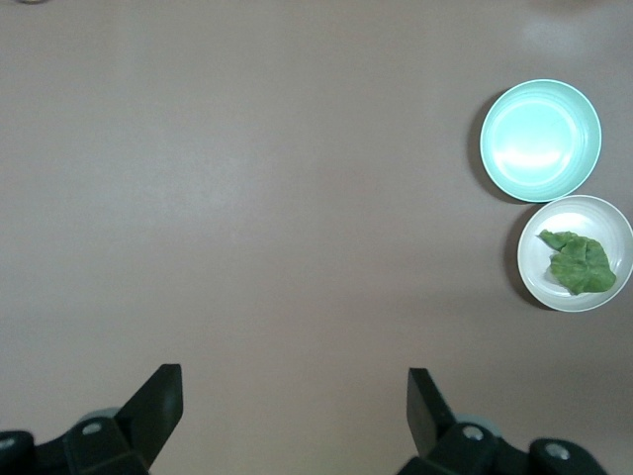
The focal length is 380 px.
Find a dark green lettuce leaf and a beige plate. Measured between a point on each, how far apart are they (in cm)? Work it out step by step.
Dark green lettuce leaf: pixel (581, 263), depth: about 63.9 cm
Beige plate: pixel (539, 267), depth: about 66.0 cm
Offset in the image plane: about 5.9 cm
Depth offset = 66.0 - 63.9 = 2.1 cm
Straight-line distance = sqrt(offset in the image plane^2 + depth offset^2) = sqrt(5.9^2 + 2.1^2) = 6.3 cm
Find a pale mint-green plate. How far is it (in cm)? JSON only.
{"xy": [541, 140], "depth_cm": 64.4}
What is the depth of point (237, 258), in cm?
67.0
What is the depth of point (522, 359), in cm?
68.0
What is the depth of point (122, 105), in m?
0.652
